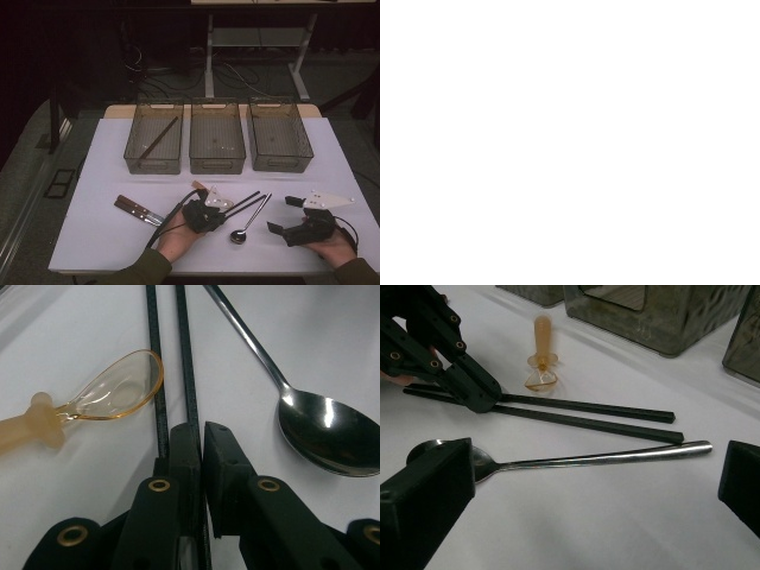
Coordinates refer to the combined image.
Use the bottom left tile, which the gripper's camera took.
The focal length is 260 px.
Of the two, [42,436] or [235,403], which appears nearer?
[42,436]

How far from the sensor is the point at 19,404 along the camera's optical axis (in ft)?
0.379

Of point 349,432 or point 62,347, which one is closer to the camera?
point 349,432

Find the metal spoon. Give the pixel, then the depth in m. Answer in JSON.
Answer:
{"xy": [332, 434], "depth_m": 0.109}

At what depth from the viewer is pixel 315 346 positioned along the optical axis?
14.5 cm

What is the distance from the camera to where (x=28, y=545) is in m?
0.093

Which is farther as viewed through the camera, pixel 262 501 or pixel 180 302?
pixel 180 302

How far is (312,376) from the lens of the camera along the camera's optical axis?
0.137 meters

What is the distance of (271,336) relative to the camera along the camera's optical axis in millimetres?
145

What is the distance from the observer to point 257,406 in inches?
4.99

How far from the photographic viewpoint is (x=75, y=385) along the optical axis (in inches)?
4.82

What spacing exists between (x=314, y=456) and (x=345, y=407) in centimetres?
3.0

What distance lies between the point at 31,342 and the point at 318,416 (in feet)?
0.479

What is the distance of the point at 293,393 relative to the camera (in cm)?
12.8

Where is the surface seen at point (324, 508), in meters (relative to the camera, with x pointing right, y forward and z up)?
(0.056, 0.110, -0.034)

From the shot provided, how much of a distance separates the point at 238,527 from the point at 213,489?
13 mm

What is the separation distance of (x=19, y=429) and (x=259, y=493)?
9.5cm

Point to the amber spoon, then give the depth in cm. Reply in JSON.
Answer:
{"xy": [101, 398], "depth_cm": 11.7}

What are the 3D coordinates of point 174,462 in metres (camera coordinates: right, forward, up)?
(-0.005, 0.077, -0.010)
